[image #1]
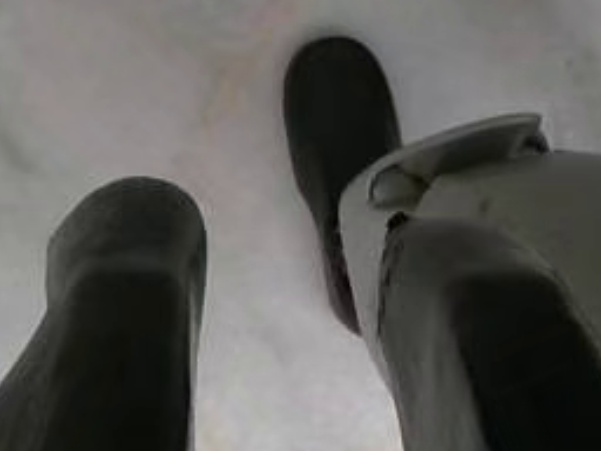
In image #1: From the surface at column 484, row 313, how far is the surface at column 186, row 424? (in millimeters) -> 25
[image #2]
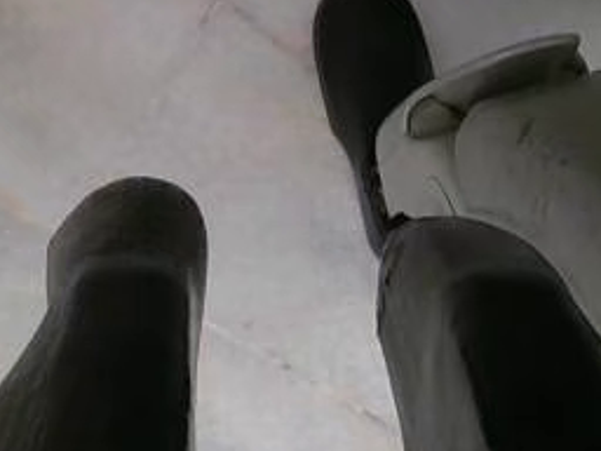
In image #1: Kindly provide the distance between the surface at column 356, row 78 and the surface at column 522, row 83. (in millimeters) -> 111
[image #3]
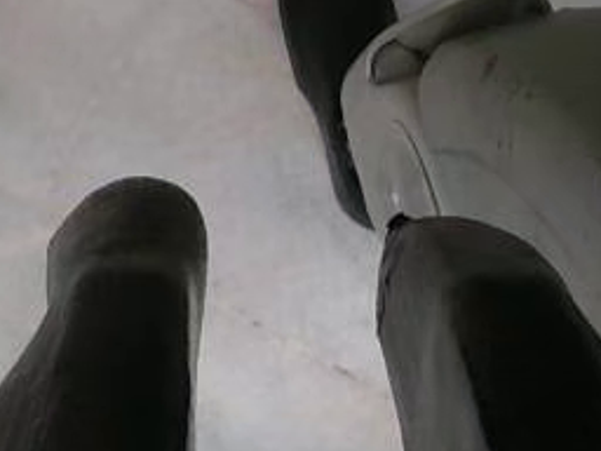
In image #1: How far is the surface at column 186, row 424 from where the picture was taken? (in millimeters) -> 68
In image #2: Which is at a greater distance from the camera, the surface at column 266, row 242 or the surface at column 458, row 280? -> surface at column 266, row 242
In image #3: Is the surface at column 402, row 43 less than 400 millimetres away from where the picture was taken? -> Yes.
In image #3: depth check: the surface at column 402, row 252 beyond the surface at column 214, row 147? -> No.
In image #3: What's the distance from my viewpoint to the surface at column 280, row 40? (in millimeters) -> 610
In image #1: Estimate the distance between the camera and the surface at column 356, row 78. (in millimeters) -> 618
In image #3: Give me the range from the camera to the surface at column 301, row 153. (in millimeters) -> 632
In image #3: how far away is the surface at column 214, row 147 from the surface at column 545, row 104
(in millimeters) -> 468
